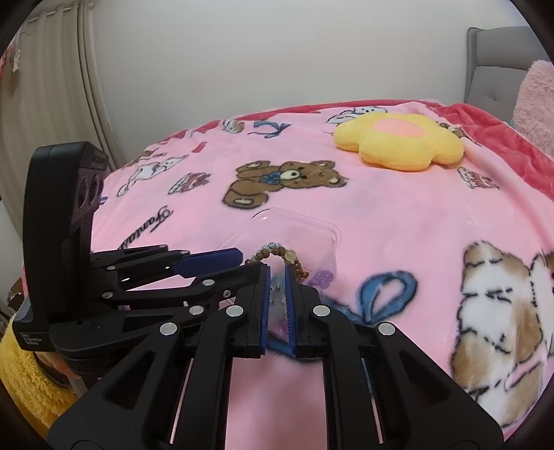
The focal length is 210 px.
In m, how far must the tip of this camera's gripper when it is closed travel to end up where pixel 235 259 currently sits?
0.054

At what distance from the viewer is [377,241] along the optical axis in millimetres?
224

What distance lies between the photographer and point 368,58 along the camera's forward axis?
0.818 meters

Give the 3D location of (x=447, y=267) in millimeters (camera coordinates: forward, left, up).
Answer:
(162, -178, -51)

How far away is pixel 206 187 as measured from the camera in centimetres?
42.3

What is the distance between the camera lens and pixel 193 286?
0.109 m

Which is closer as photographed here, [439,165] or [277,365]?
[277,365]

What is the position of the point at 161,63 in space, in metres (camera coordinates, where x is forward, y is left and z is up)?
(1.107, 0.857, 1.167)

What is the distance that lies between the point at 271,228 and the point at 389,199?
0.571ft

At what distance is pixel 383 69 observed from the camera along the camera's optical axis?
82.6 cm

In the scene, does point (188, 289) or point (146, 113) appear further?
point (146, 113)

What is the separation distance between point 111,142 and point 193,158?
1869 millimetres

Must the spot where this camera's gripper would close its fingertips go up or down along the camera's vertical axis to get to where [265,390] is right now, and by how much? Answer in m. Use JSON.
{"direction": "down", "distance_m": 0.102}

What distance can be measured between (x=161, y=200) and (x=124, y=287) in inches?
14.30

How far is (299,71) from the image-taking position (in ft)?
3.219

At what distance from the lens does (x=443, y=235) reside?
0.626 feet

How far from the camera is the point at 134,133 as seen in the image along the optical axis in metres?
1.584

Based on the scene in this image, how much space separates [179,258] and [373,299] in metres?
0.173

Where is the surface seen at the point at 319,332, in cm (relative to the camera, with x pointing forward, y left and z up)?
(7.1, -1.7, -4.3)

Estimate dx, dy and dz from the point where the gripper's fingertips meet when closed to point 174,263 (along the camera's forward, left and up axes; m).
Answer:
(0.017, 0.078, 0.002)

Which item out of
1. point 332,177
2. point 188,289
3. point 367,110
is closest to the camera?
point 188,289

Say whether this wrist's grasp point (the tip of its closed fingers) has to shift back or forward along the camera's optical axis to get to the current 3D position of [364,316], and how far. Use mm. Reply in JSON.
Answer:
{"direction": "forward", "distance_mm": 34}

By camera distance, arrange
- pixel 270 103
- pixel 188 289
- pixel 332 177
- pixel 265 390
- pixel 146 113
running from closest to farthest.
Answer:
pixel 188 289 → pixel 265 390 → pixel 332 177 → pixel 270 103 → pixel 146 113

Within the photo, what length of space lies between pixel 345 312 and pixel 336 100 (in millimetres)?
1169

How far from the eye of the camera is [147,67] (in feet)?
3.755

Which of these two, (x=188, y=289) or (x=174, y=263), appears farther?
(x=174, y=263)

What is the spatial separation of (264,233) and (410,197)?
0.218m
